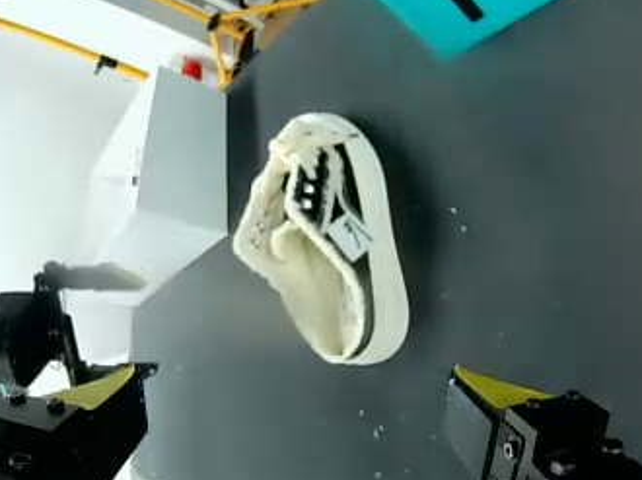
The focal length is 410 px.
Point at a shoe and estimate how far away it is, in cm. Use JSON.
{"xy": [327, 241], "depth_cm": 30.0}
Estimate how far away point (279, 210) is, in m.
0.363
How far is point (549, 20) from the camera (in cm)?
26.1
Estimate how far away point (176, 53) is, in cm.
221.3
